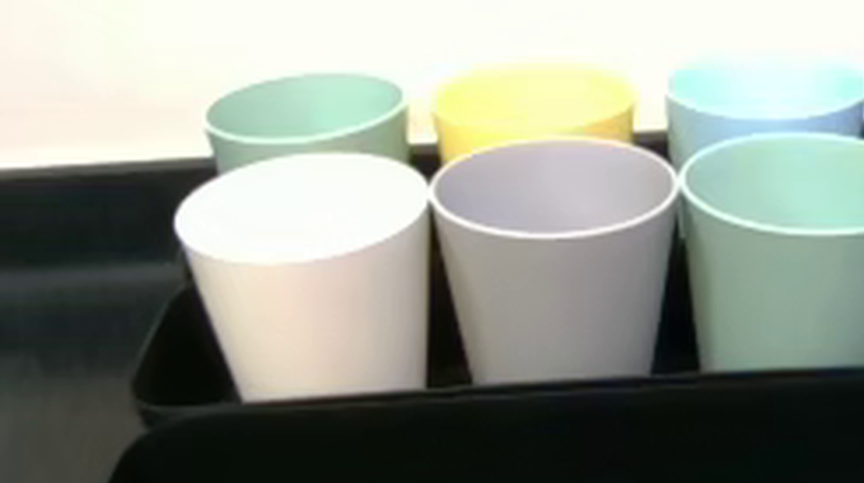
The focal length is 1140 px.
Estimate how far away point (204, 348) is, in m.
0.368
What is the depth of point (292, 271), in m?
0.308
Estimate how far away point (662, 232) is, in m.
0.331
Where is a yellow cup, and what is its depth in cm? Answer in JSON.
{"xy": [533, 99], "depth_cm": 43.2}
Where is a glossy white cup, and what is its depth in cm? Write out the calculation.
Position in the image: (278, 211)
Edge pixels: (197, 283), (424, 267)
Size in pixels = sqrt((424 - 197)^2 + (283 - 267)^2) = 228 px
Real size: about 6.4 cm
Depth = focal length * real size / size in pixels = 1140 * 6.4 / 228 = 32.0 cm
